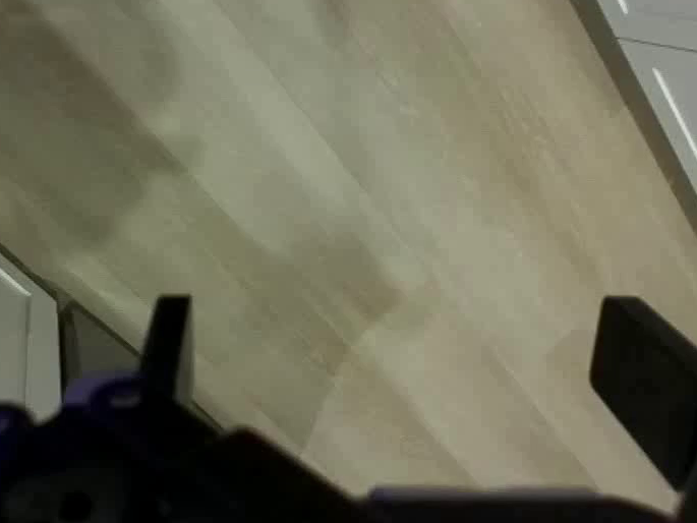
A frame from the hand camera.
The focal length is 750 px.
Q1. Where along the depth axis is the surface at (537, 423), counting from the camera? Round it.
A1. About 195 cm.

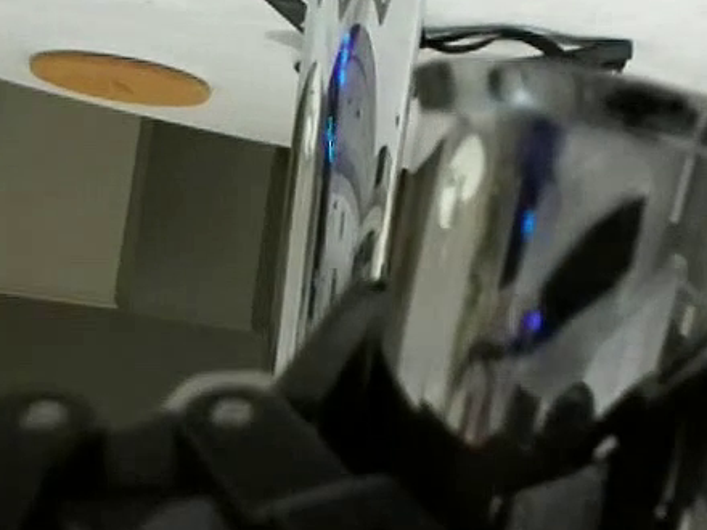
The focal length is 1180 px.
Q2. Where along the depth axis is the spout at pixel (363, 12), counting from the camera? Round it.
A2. About 35 cm.

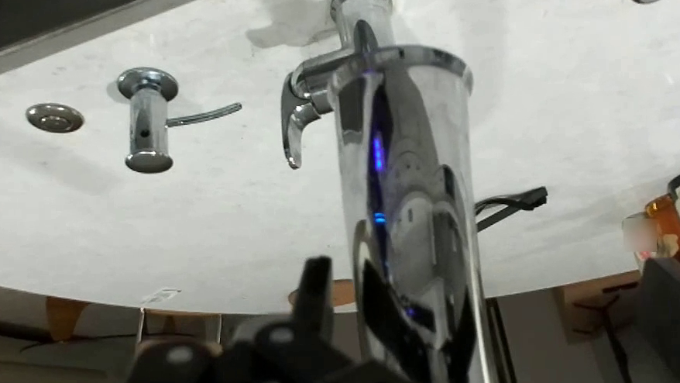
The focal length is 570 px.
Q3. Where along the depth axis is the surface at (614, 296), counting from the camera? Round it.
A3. About 440 cm.

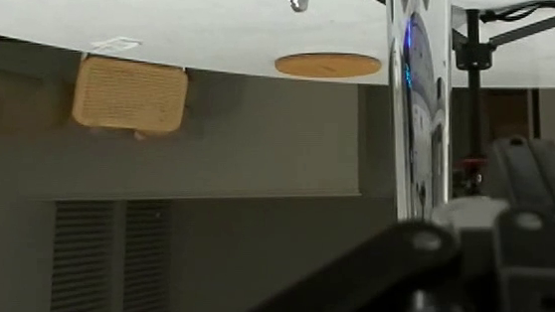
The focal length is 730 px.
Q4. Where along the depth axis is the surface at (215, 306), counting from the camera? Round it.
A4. About 820 cm.

